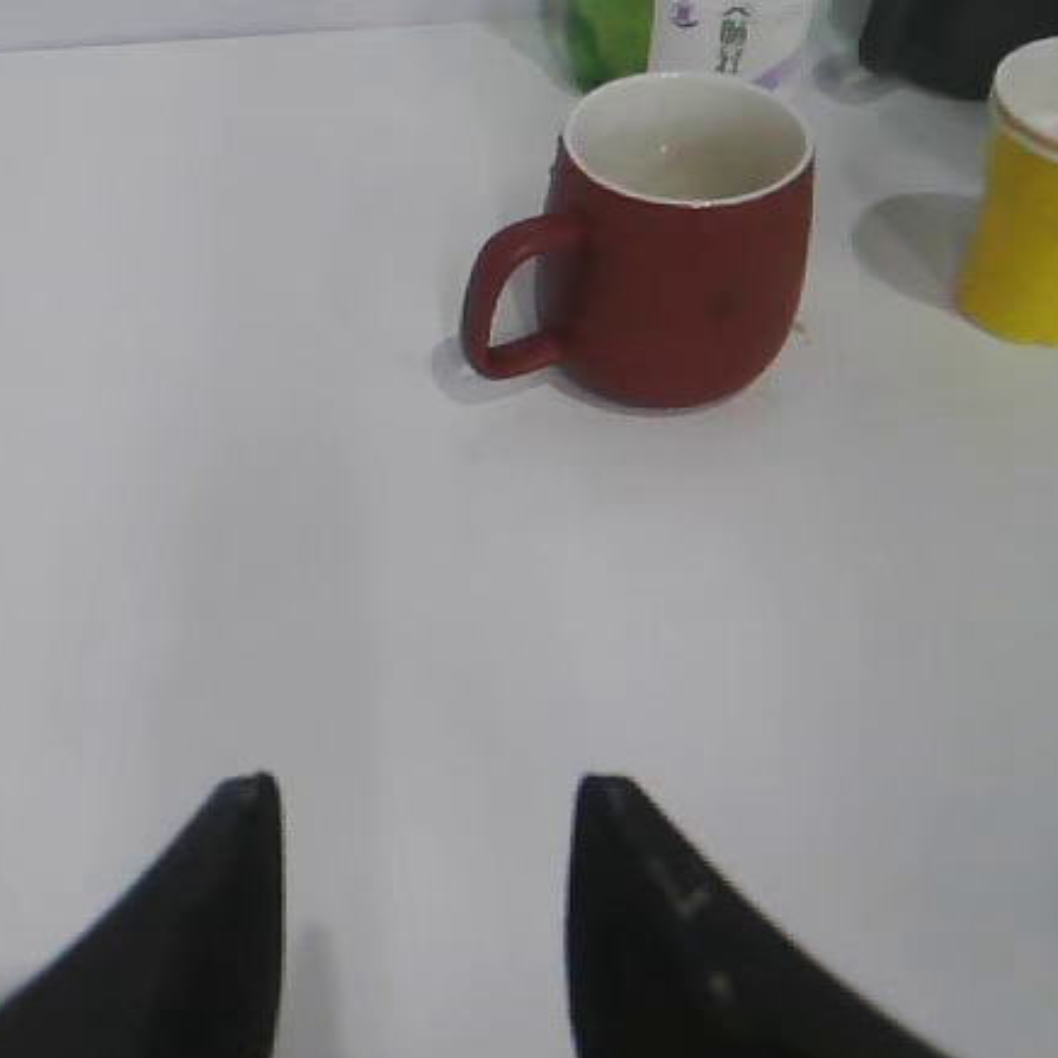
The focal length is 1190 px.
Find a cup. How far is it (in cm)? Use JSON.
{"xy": [670, 231], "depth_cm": 35.7}
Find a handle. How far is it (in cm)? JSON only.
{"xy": [525, 241], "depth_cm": 37.7}
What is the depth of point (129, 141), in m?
0.552
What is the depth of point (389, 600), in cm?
36.1
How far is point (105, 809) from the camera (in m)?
0.319
